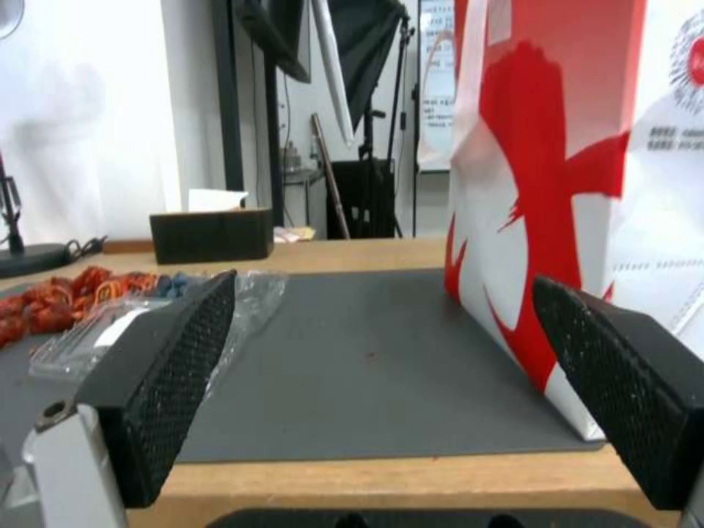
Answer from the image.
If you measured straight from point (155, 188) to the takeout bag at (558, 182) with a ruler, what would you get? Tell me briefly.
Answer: roughly 853 mm
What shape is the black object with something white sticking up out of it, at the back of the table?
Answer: Rectangular, like a box
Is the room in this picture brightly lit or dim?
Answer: Brightly lit
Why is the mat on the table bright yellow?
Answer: The mat is actually dark grey, not yellow.
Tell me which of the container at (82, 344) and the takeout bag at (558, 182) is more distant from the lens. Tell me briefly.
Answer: The container is farther.
